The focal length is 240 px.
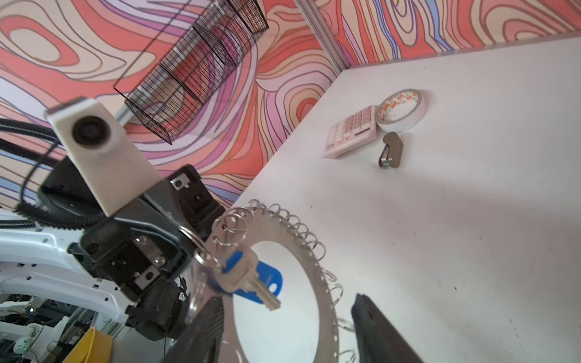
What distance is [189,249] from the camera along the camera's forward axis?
0.14 m

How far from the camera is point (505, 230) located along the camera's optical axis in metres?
0.27

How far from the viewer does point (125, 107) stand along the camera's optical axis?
57.5cm

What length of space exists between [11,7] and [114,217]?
0.65 metres

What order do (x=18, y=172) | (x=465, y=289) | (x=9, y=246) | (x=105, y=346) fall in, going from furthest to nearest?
(x=105, y=346) > (x=18, y=172) > (x=9, y=246) > (x=465, y=289)

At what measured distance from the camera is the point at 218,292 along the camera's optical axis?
13.4 cm

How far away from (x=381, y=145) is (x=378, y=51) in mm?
357

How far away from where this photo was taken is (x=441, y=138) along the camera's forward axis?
1.283 feet

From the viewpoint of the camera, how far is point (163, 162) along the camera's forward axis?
0.68m

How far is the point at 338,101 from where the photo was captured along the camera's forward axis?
2.261 ft

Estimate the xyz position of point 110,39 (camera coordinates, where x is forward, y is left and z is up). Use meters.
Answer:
(0.547, 0.431, 0.320)

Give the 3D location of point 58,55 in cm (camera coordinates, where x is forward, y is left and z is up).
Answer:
(51.8, 52.8, 27.0)

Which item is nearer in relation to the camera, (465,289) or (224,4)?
(465,289)

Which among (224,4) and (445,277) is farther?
(224,4)

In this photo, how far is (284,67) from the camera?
749mm

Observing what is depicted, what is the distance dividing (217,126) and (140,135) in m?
0.20

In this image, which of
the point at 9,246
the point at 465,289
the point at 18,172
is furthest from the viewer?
the point at 18,172

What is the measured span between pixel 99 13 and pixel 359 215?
27.90 inches

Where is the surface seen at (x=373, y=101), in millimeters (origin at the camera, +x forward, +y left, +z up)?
(573, -200, 181)

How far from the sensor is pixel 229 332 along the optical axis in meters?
0.14

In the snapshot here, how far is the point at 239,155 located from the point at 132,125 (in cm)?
30.0

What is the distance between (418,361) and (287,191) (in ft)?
1.74

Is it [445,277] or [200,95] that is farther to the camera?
[200,95]
